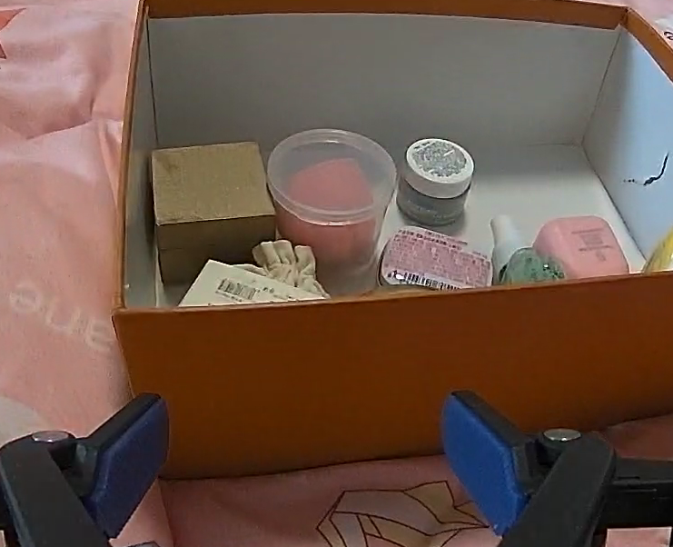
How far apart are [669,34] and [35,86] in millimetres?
632

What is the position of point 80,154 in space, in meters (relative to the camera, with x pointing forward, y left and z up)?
(0.358, 0.144, 0.067)

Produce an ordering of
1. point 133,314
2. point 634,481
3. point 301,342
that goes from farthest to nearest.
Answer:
point 301,342 → point 133,314 → point 634,481

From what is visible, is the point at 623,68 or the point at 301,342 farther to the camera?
the point at 623,68

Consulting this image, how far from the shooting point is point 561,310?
0.733 feet

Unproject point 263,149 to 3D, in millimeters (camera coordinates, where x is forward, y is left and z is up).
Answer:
(416, 45, 77)

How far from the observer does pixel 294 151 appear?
0.34 meters

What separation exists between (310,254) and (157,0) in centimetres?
15.7

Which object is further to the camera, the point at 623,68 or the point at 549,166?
the point at 549,166

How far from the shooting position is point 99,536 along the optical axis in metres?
0.07

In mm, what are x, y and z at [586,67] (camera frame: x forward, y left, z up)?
(406, -164, 132)

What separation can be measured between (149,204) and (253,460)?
141 mm

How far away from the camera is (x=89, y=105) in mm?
417

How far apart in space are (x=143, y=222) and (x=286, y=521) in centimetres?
14.5

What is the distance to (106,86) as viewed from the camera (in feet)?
1.44

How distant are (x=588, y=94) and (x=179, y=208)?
11.08 inches

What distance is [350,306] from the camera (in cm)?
20.0

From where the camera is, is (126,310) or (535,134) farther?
(535,134)

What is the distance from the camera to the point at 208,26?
13.57 inches

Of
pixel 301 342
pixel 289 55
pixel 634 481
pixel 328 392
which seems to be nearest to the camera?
pixel 634 481

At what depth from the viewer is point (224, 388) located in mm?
224

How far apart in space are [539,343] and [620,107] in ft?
0.78

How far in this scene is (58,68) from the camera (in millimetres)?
425
